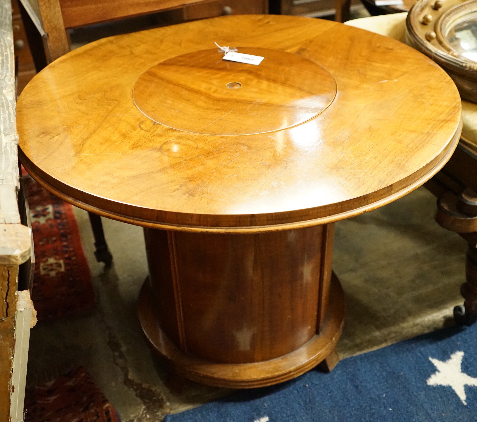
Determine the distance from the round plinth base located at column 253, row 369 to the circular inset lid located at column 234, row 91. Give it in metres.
Around 0.52m.
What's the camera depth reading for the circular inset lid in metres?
The circular inset lid sits about 1.32m away.
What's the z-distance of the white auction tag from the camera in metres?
Somewhere near 1.44m.
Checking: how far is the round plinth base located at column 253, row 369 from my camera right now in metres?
It's about 1.44m away.
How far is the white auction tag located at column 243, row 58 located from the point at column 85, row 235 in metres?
About 0.75m apart.
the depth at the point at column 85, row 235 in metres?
Estimated at 1.96m.
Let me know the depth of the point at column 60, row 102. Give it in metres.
The point at column 60, row 102 sits about 1.30m away.
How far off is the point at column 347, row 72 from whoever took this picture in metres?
1.38m or so.
